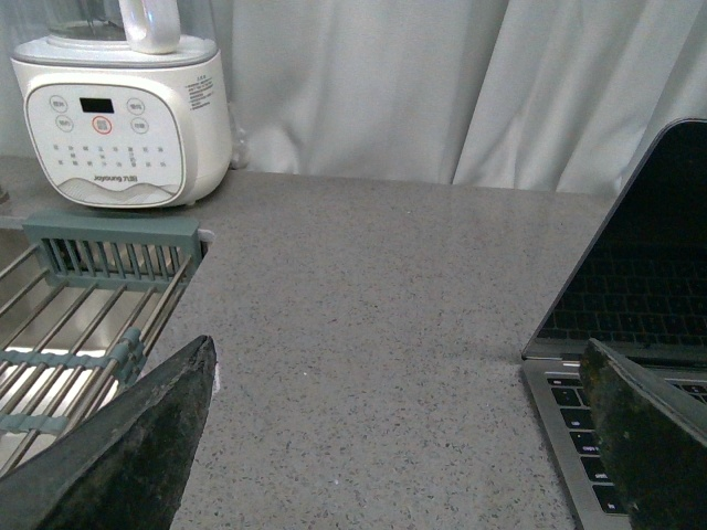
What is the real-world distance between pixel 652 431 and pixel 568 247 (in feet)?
1.67

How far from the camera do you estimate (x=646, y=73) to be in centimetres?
57.2

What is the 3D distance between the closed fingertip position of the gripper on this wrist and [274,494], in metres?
0.21

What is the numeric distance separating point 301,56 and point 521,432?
532mm

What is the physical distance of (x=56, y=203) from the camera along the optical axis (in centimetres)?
56.6

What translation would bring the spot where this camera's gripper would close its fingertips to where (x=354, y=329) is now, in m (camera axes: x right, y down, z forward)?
(-0.009, 0.033, 0.288)

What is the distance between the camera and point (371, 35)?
56.3 cm

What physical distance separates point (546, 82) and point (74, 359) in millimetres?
649

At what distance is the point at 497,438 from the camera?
30.4 centimetres

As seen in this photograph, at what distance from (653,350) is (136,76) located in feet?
1.78

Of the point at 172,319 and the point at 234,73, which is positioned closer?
the point at 172,319

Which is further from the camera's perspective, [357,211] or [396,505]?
[357,211]

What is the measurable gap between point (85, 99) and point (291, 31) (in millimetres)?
272

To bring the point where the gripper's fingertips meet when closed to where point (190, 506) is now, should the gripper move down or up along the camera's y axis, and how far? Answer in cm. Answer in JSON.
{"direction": "down", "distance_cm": 11.8}

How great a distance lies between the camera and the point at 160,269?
0.51 metres

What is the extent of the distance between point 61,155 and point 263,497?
437 millimetres

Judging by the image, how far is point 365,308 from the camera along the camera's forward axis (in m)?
0.41

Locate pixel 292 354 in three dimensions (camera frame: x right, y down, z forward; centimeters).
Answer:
(-5.0, 6.9, 35.9)

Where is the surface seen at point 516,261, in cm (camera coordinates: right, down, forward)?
(18.7, -1.1, 50.2)

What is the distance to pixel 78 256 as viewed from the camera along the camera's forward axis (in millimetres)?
510

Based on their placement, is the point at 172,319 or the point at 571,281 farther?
the point at 172,319

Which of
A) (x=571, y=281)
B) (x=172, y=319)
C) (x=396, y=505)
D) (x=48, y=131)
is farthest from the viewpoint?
(x=48, y=131)

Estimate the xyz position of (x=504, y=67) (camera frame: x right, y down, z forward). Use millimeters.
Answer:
(197, -264, 569)

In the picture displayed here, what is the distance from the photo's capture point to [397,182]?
0.68 metres

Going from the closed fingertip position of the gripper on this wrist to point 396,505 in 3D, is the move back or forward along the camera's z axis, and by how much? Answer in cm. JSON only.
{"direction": "forward", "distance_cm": 15.9}

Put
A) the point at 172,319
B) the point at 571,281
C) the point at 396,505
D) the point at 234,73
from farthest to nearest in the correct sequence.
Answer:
the point at 234,73 > the point at 172,319 > the point at 571,281 > the point at 396,505

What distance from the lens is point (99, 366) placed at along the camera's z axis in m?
0.37
